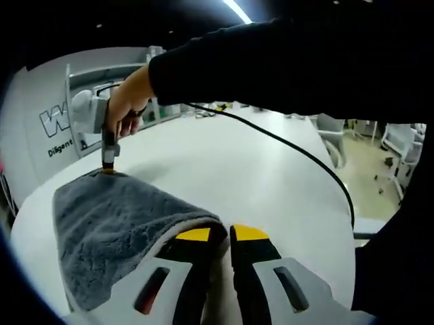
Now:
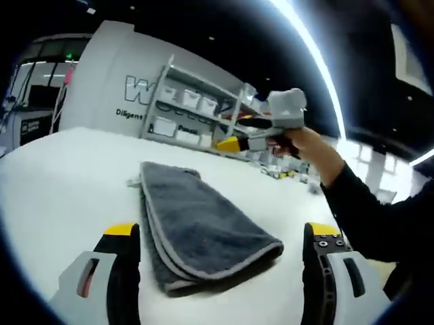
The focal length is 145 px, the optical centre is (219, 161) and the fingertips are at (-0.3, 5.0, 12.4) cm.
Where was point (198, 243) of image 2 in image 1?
[89, 275]
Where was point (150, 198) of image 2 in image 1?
[57, 235]
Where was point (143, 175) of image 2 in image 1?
[54, 210]
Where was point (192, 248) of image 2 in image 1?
[86, 286]
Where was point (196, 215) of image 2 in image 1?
[86, 232]
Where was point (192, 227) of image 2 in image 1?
[79, 253]
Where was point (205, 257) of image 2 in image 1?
[98, 293]
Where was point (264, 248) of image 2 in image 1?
[158, 241]
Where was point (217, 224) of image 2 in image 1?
[109, 233]
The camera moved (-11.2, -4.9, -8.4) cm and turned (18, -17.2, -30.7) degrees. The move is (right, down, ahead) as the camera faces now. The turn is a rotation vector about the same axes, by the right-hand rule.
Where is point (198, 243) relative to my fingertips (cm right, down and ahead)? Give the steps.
In image 1: (89, 275)
Lens distortion: too large to triangulate
Depth by eye ≈ 15.2 cm
Right of the camera ≈ -2.5 cm
Down from the camera ≈ 9.8 cm
From the fingertips = (right, down, depth) - fingertips = (-2.5, 9.8, 15.2) - (-0.3, 5.0, 12.4) = (-2.2, 4.8, 2.8) cm
Is that point where the fingertips would close? no
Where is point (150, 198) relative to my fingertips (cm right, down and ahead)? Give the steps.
In image 1: (57, 235)
Lens distortion: too large to triangulate
Depth by eye ≈ 21.5 cm
Right of the camera ≈ -11.5 cm
Down from the camera ≈ 6.0 cm
From the fingertips = (right, down, depth) - fingertips = (-11.5, 6.0, 21.5) - (-0.3, 5.0, 12.4) = (-11.2, 1.0, 9.1) cm
Is that point where the fingertips would close? no
